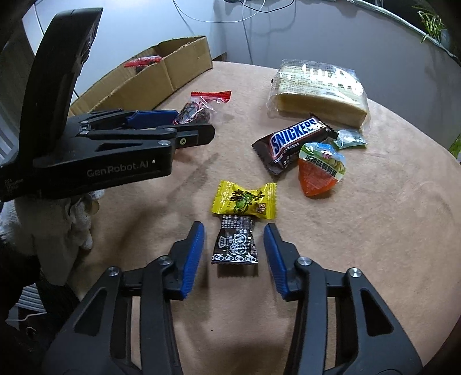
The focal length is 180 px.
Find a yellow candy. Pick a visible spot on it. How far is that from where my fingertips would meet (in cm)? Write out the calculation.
Where the fingertips would meet: pixel (233, 231), depth ≈ 12.9 cm
Yellow candy: pixel (232, 199), depth ≈ 13.1 cm
Forward = object depth − fingertip depth = 13.1 − 12.9 = 0.2 cm
Right of the fingertips ≈ 0.0 cm
Down from the fingertips ≈ -2.4 cm
Total distance = √(forward² + right² + down²) = √(0.2² + 0.0² + (-2.4)²) = 2.4 cm
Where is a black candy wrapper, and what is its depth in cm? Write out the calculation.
Pixel: (234, 246)
Edges: (216, 239), (253, 239)
Size in the image = 253 − 216 = 37 px
Actual size ≈ 2.4 cm
Distance from the camera = focal length × actual size ÷ size in the image = 180 × 2.4 ÷ 37 = 11.7 cm
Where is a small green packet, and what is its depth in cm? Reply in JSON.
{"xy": [348, 137], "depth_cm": 15.0}
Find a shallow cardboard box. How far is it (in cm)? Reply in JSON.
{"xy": [124, 89], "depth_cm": 16.5}
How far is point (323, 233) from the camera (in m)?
0.115
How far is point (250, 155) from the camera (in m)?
0.160
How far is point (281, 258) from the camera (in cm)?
8.1
